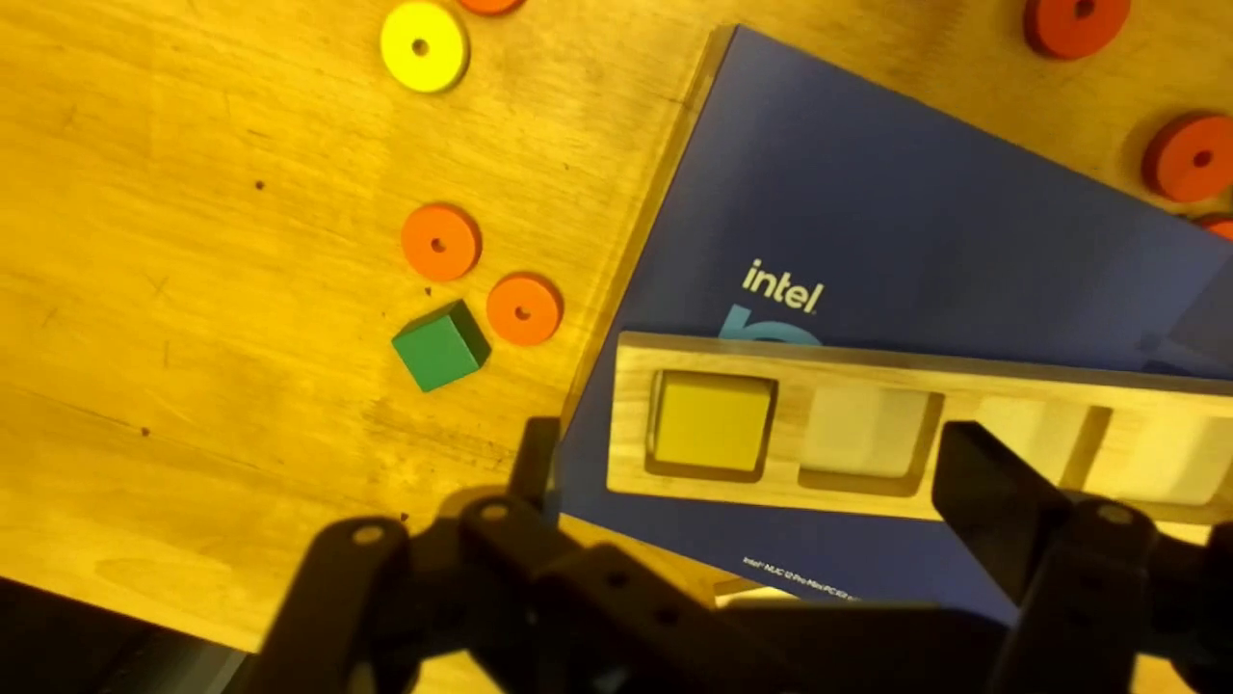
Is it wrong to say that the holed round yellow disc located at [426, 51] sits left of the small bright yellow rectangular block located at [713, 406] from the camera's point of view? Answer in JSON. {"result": "no"}
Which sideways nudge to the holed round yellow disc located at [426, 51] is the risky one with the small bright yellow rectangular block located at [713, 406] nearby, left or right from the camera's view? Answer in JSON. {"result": "right"}
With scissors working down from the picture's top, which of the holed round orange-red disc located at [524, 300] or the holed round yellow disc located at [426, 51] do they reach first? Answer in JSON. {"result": "the holed round yellow disc"}
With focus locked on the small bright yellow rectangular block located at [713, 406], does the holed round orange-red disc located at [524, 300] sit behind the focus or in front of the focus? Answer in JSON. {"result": "behind the focus"}
